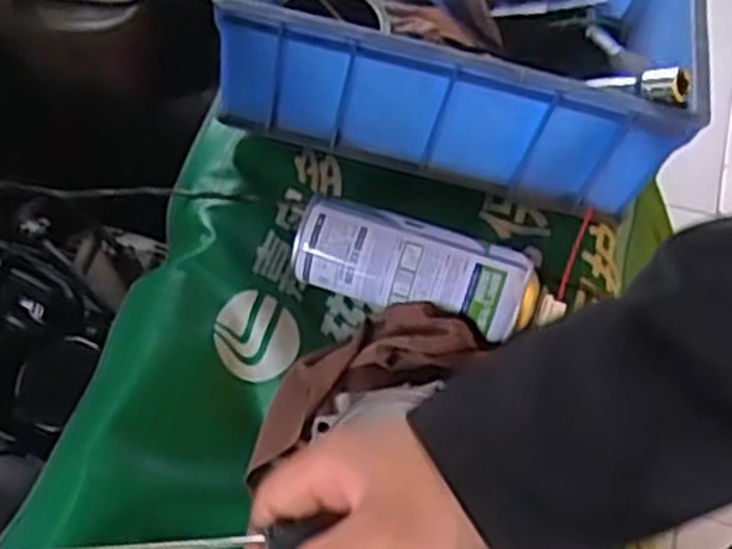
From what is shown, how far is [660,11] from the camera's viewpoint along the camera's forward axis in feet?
2.598

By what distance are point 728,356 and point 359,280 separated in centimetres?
30.9

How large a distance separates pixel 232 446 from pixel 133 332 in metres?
0.103

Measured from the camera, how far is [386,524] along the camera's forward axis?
0.334 meters

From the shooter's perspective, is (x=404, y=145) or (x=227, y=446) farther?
(x=404, y=145)

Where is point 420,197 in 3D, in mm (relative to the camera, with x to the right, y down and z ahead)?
(41, -59, 693)

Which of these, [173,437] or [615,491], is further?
[173,437]

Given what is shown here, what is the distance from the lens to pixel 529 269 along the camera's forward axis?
60.3cm

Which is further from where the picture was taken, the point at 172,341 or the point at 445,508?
the point at 172,341

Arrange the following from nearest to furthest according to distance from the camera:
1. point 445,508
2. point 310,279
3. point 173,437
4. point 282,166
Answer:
point 445,508 < point 173,437 < point 310,279 < point 282,166

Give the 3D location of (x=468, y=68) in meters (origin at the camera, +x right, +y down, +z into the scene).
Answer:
(0.067, -0.136, 0.598)

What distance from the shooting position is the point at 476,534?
0.338m

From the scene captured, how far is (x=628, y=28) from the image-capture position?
0.794 metres

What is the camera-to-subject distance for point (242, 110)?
67.0cm

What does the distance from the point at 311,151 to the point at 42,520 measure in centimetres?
32.4

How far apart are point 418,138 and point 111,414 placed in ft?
0.969

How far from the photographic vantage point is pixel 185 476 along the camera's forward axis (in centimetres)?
55.7

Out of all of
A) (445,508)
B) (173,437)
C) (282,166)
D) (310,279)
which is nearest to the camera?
(445,508)

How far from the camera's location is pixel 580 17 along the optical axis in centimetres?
73.8

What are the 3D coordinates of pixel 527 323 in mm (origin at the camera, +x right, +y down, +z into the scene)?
(110, 33, 620)

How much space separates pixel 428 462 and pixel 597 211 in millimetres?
399

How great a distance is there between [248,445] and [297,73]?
259mm

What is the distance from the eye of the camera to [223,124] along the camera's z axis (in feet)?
2.243
